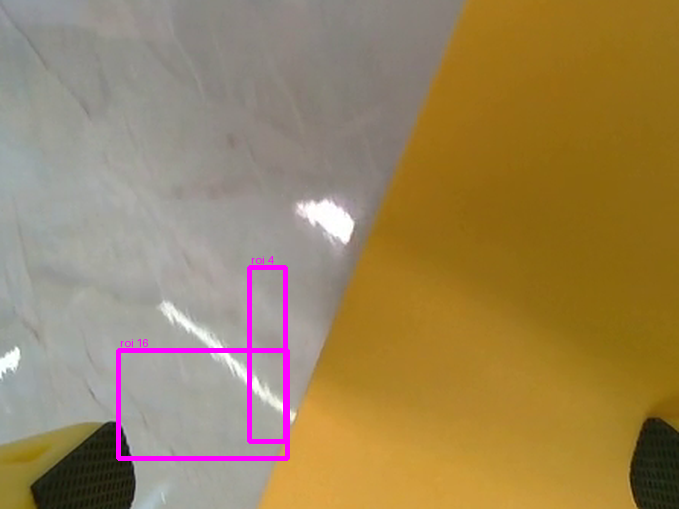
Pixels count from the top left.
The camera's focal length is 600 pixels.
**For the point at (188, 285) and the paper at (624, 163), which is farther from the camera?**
the point at (188, 285)

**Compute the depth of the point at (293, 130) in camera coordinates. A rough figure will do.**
approximately 0.11 m

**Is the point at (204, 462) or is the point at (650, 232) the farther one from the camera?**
the point at (204, 462)

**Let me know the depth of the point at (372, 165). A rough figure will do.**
approximately 0.10 m

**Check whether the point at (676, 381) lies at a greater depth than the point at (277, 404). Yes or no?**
no

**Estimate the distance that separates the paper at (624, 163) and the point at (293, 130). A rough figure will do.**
approximately 0.06 m

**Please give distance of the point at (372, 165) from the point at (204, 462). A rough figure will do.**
approximately 0.09 m

